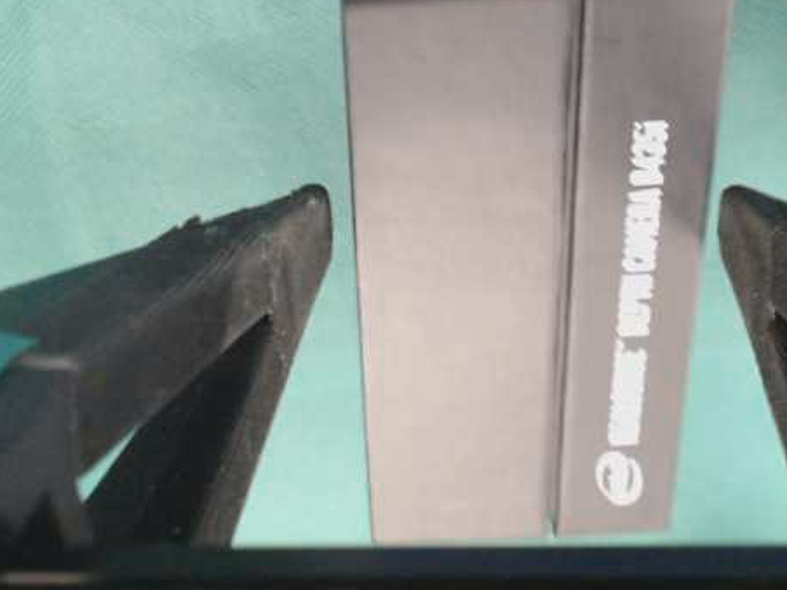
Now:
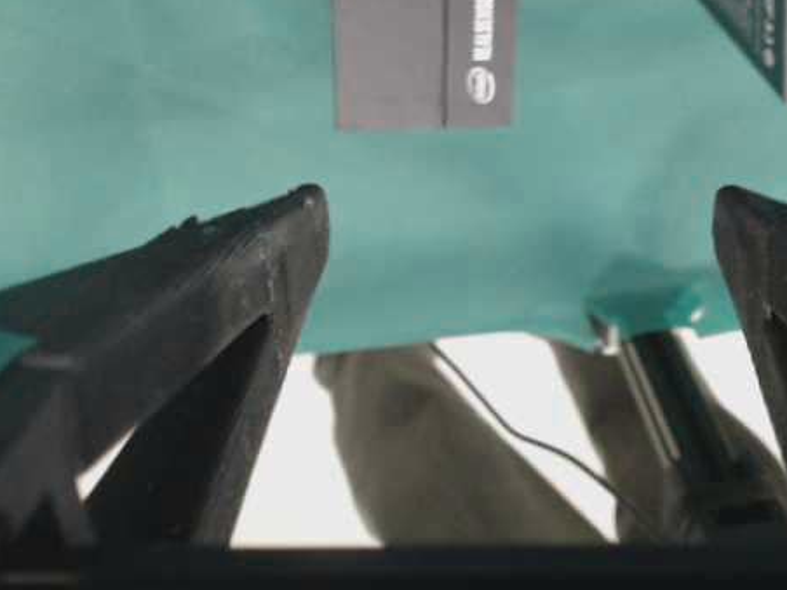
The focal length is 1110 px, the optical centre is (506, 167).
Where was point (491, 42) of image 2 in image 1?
[640, 418]
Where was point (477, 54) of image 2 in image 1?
[615, 435]
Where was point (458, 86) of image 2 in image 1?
[580, 479]
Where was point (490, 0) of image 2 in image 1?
[640, 358]
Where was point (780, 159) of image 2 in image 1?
out of view
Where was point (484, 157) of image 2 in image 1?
hidden
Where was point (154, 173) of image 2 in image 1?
hidden
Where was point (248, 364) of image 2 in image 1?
on the gripper
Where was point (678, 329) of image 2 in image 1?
out of view
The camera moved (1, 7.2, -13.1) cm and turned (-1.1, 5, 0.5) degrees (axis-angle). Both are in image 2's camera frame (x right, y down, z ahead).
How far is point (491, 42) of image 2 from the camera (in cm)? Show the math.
Same point in image 1: (640, 418)
Lens distortion: small
Corrected for the turn = (640, 418) rotated by (1.1, -5, -0.5) degrees = (544, 393)
Parallax in y = 393 - 42 = 351 px
Pixels from centre = 393 - 167 = 226 px
Depth = (focal length * move down - pixels from centre * move ahead) / parallax = (1110 * 7.2 - 226 * (-13.1)) / 351 = (7992 - (-2960.6)) / 351 = 10952.6 / 351 = 31.2 cm
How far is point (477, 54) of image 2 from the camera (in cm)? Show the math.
Same point in image 1: (615, 435)
Lens distortion: small
Corrected for the turn = (615, 435) rotated by (1.1, -5, -0.5) degrees = (520, 411)
Parallax in y = 411 - 54 = 357 px
Pixels from centre = 411 - 167 = 244 px
Depth = (focal length * move down - pixels from centre * move ahead) / parallax = (1110 * 7.2 - 244 * (-13.1)) / 357 = (7992 - (-3196.4)) / 357 = 11188.4 / 357 = 31.3 cm
